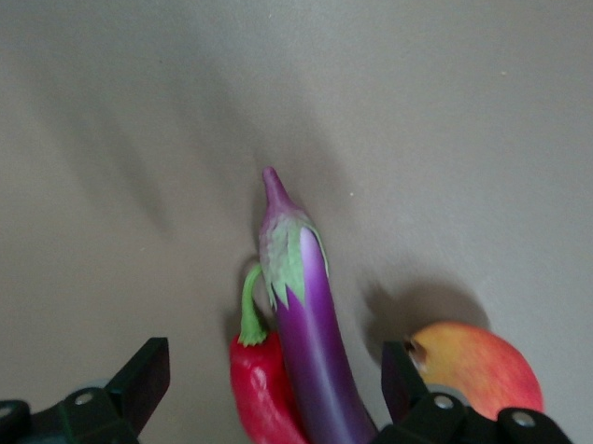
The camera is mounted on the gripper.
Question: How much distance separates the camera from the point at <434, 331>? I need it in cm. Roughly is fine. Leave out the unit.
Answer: 21

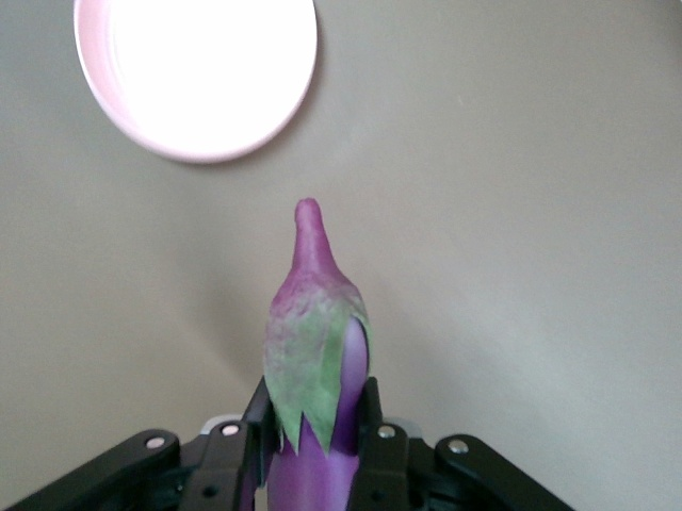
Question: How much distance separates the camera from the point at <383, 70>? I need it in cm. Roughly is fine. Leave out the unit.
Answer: 36

